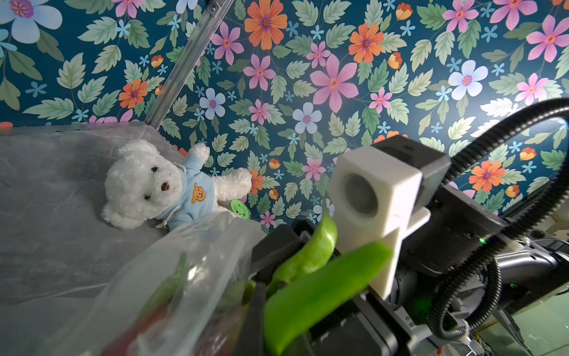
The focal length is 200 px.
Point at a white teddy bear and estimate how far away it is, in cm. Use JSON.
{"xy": [153, 188], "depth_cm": 33.4}
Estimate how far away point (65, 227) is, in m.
0.29
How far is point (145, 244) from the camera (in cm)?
35.5
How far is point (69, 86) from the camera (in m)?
0.38
